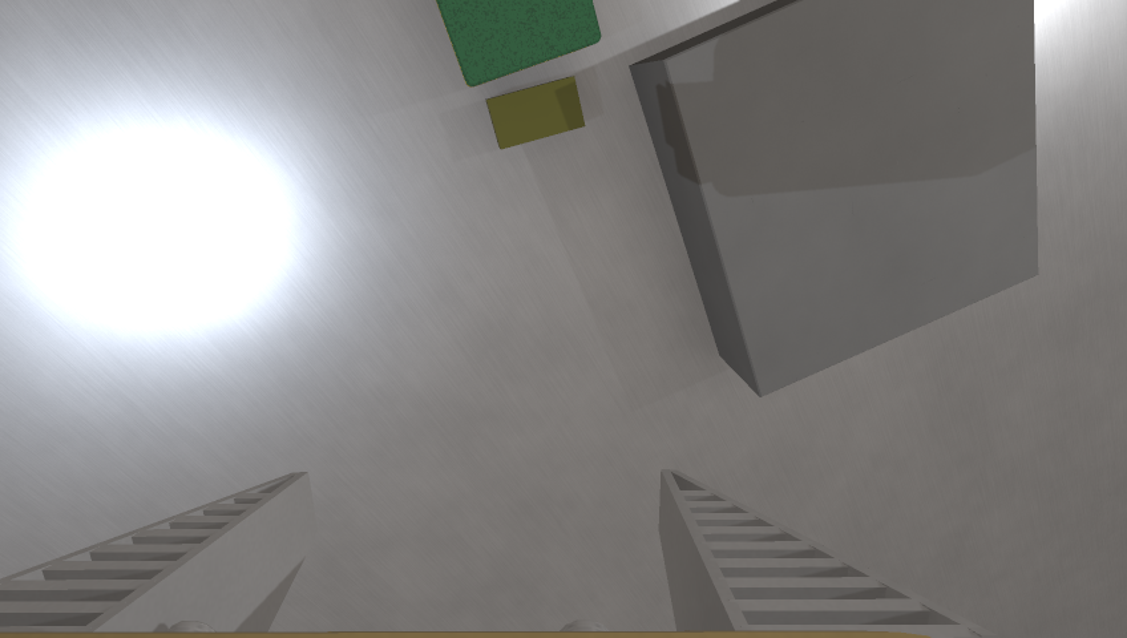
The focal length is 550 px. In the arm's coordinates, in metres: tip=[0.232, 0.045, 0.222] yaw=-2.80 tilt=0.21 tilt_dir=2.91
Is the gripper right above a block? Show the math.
Block: at (536, 112)
Where the gripper would land: (472, 237)
Gap right in the image ≈ 0.033 m
Gap up in the image ≈ 0.060 m
Image right, in the arm's axes = (cos(yaw), sin(yaw)) = (cos(-2.80), sin(-2.80)) = (-0.942, -0.335)
Image up, in the arm's axes = (-sin(yaw), cos(yaw)) = (0.335, -0.942)
Move = gap right · image right + gap up · image up = 0.033 · (-0.942, -0.335) + 0.060 · (0.335, -0.942) = (-0.011, -0.068) m
Goal = tip + move = (0.232, 0.045) + (-0.011, -0.068) = (0.221, -0.023) m
Distance to move = √((-0.011)² + (-0.068)²) = 0.069 m
Lined up (within 0.02 m)? 0.069 ≥ 0.02, so no
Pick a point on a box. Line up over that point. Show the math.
Box: at (847, 170)
Where the gripper would land: (472, 237)
Gap right in the image ≈ 0.171 m
Gap up in the image ≈ 0.034 m
Image right, in the arm's axes = (cos(yaw), sin(yaw)) = (cos(-2.80), sin(-2.80)) = (-0.942, -0.335)
Image up, in the arm's axes = (-sin(yaw), cos(yaw)) = (0.335, -0.942)
Move = gap right · image right + gap up · image up = 0.171 · (-0.942, -0.335) + 0.034 · (0.335, -0.942) = (-0.150, -0.089) m
Goal = tip + move = (0.232, 0.045) + (-0.150, -0.089) = (0.082, -0.044) m
Distance to move = √((-0.150)² + (-0.089)²) = 0.174 m
Lined up to begin with (within 0.02 m)? 0.174 ≥ 0.02, so no
